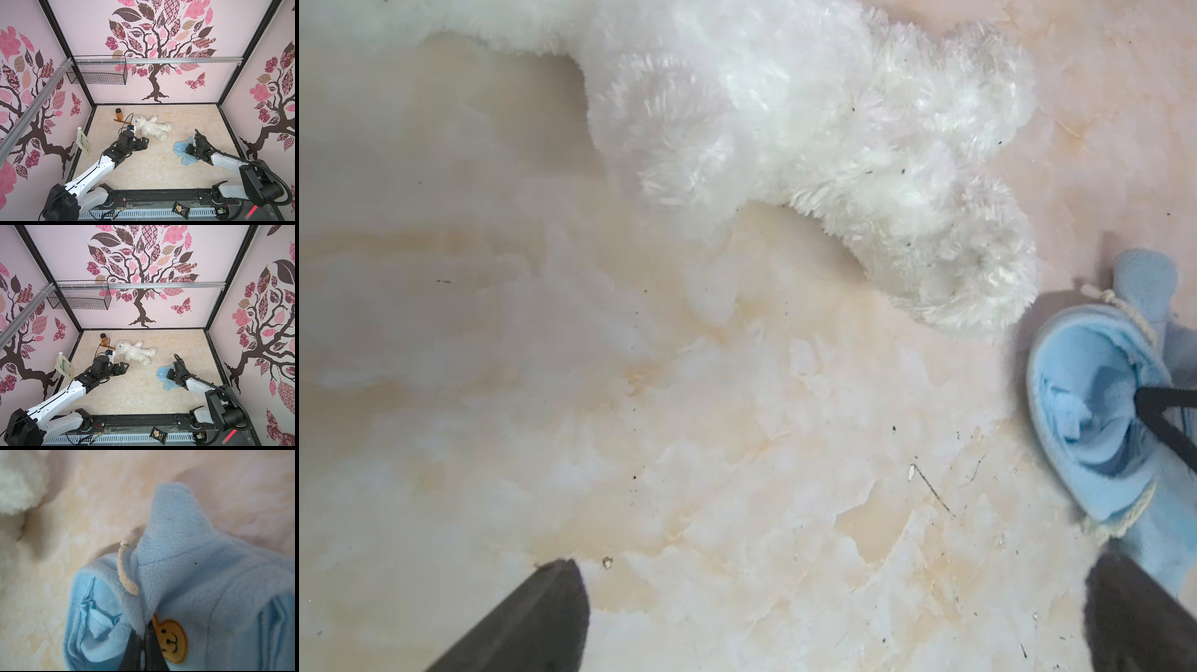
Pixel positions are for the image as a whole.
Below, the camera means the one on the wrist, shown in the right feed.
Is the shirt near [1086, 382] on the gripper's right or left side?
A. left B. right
B
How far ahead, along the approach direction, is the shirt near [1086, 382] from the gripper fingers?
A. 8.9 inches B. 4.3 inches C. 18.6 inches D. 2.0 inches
A
